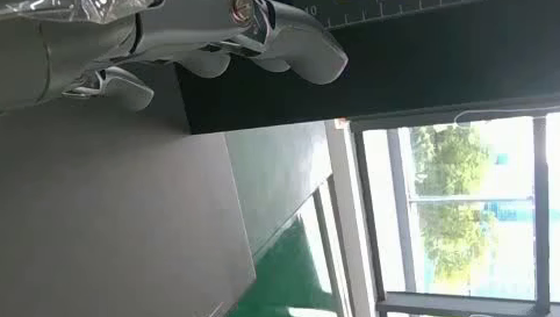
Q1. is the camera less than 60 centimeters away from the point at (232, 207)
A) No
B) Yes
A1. B

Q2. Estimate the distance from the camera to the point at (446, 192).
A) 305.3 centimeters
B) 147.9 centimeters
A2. A

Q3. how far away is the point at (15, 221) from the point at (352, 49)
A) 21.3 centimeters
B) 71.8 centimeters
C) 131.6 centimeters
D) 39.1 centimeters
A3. A

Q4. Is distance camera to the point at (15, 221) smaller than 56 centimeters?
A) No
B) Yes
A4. B

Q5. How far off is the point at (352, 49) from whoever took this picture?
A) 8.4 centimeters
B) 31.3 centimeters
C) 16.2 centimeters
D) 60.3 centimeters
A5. B

